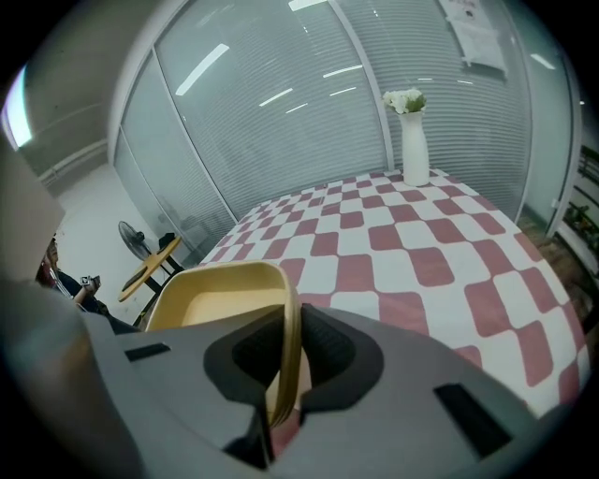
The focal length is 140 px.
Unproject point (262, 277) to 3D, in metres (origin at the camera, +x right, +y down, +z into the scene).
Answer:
(-0.037, 0.040, 0.130)

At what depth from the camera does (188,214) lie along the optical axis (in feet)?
3.953

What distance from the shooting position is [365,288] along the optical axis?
20.8 centimetres

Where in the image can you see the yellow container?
(220, 297)

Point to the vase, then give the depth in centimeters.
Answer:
[414,149], 33.7 centimeters

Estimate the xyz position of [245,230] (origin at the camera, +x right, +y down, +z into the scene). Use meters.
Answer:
(-0.244, -0.021, 0.595)

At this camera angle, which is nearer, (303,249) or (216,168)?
(303,249)

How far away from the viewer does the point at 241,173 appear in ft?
2.672

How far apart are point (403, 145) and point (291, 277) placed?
21.16 inches

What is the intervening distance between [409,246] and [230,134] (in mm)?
967

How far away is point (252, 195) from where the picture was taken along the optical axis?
0.901 metres

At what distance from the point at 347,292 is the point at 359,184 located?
486 millimetres

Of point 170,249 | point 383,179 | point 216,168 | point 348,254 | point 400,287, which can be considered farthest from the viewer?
point 170,249

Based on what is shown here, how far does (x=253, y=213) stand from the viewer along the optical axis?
754mm

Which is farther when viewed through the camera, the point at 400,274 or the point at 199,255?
the point at 199,255

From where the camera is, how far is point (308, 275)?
27.5 centimetres

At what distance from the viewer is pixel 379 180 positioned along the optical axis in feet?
1.710

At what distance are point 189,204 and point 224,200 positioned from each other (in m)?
0.487

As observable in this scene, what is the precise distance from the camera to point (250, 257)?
405 mm
